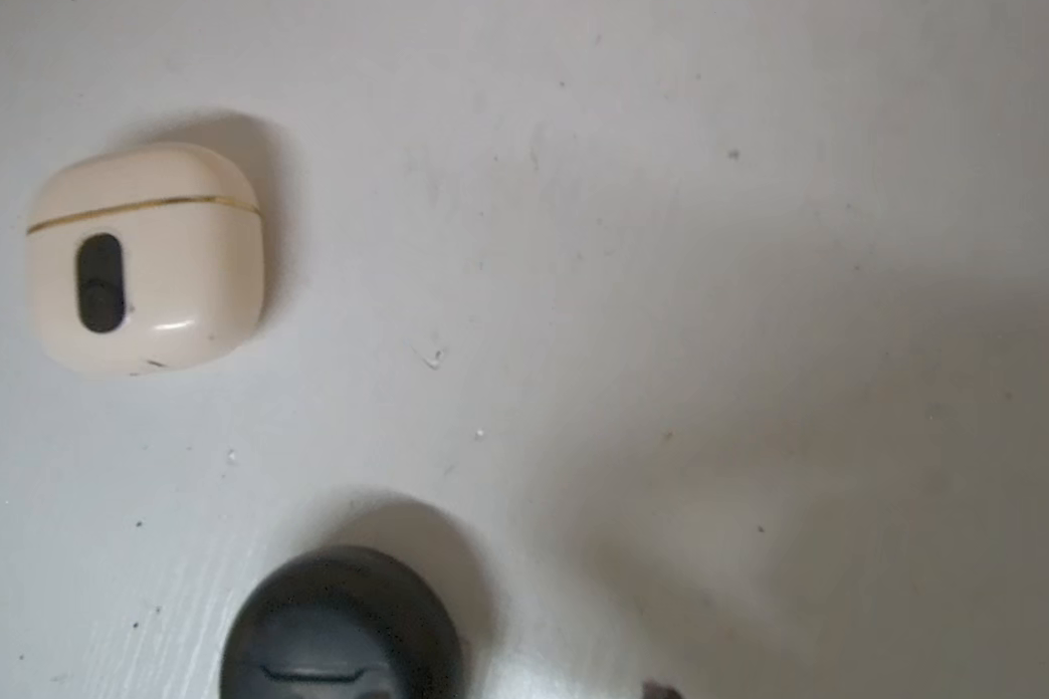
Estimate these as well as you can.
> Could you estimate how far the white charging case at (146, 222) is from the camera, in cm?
About 13.6 cm.
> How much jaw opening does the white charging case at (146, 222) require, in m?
About 0.051 m.
